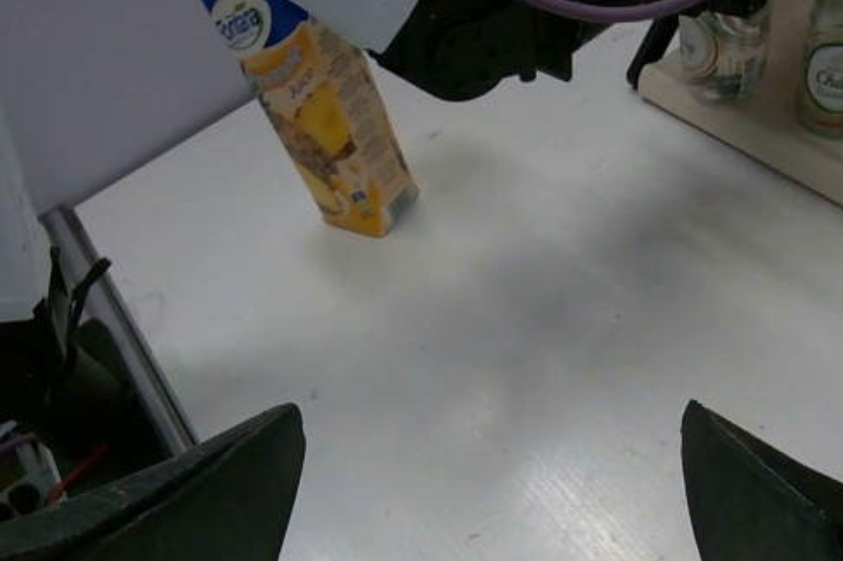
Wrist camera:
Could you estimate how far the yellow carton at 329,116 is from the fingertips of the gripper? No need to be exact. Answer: 39cm
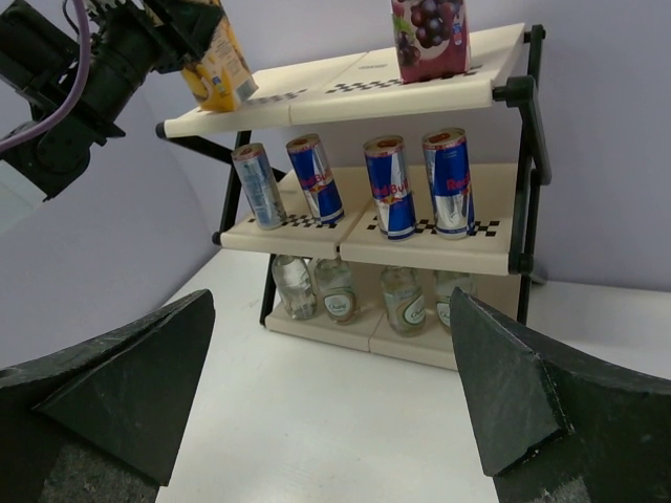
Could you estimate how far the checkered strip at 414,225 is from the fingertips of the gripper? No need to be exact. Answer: 43cm
